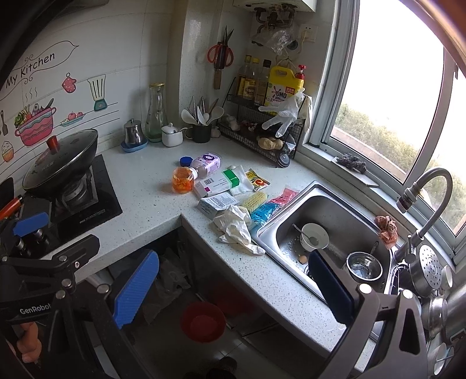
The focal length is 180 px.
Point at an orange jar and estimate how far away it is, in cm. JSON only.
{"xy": [183, 180], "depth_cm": 47.3}
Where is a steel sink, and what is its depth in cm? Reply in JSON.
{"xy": [335, 230], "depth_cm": 60.8}
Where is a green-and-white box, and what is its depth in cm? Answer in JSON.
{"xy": [217, 184], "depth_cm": 50.7}
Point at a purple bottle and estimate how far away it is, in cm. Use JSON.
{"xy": [206, 163], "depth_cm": 54.1}
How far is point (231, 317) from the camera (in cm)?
65.2
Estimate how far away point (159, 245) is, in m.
0.753
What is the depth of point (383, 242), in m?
0.449
